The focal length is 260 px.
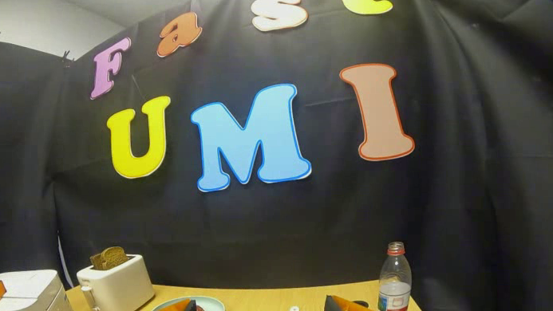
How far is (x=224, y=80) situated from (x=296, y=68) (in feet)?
0.744

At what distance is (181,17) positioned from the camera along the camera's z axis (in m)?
0.873

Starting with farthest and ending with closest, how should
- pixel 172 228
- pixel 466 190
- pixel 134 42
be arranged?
pixel 134 42 > pixel 172 228 > pixel 466 190

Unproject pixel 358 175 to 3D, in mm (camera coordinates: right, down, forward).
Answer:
(214, 54, 638)

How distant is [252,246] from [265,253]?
0.145 feet

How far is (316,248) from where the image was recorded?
0.649 metres

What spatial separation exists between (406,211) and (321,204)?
9.27 inches

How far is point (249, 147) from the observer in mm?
713

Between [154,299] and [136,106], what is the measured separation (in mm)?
776

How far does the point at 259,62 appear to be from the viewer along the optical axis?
0.746 m

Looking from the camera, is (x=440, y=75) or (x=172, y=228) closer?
(x=440, y=75)

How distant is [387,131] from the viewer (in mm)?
623

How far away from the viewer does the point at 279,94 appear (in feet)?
2.325

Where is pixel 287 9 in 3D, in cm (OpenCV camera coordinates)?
(5.1, -59.2, 76.3)

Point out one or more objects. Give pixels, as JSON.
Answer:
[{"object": "closed rice cooker", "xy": [27, 309]}]

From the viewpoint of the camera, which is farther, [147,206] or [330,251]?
[147,206]

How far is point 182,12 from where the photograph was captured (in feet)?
2.891

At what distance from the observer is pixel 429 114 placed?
60.4 centimetres
